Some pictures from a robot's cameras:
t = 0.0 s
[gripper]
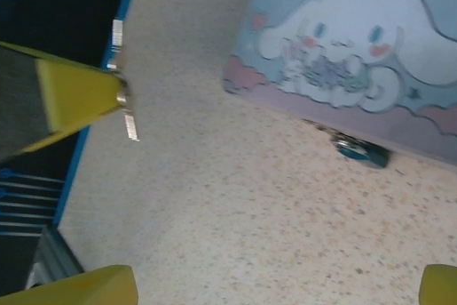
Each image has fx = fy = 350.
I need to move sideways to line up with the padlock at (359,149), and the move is 4.8 cm right.
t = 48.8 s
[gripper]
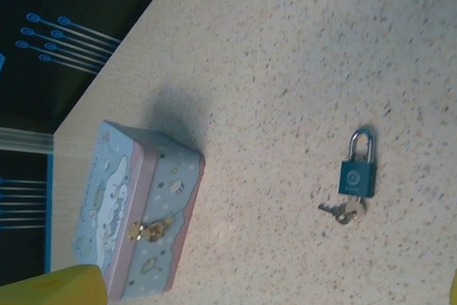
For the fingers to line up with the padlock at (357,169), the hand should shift 5.7 cm right.
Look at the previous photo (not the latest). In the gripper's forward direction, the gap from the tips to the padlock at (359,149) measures 11.1 cm.
